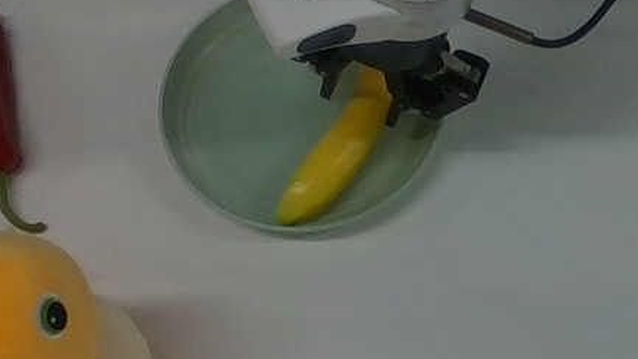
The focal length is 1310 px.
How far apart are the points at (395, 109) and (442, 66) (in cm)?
7.3
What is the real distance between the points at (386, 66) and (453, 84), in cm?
6.9
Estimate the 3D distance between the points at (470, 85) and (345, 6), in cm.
14.7
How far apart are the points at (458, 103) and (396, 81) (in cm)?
4.1
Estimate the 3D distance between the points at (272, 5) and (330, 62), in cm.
14.6
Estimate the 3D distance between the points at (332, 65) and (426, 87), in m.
0.065
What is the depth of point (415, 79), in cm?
84.9
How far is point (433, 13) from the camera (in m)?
0.682
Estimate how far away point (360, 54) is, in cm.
74.5
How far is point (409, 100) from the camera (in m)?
0.839
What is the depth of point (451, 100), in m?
0.814
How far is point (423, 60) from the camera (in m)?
0.759
